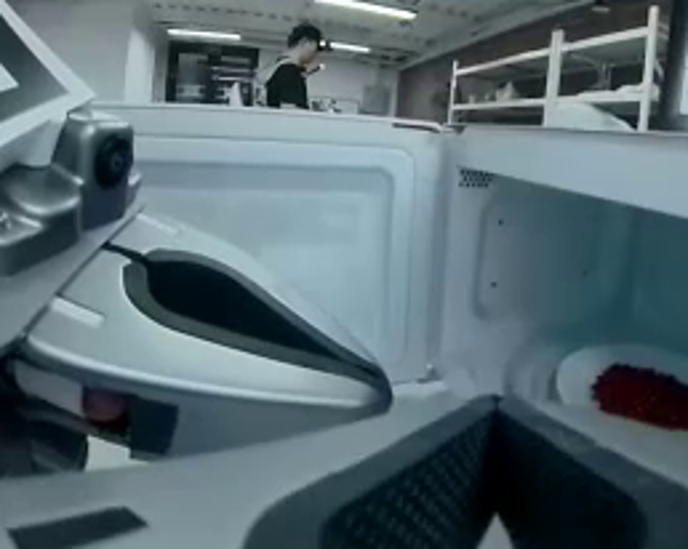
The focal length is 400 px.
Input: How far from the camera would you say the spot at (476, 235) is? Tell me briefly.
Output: In camera coordinates, the spot at (476, 235) has a depth of 1.1 ft.
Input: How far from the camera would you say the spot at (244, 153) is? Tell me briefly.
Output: In camera coordinates, the spot at (244, 153) has a depth of 1.0 ft.
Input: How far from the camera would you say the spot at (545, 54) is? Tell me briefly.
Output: In camera coordinates, the spot at (545, 54) has a depth of 8.0 ft.
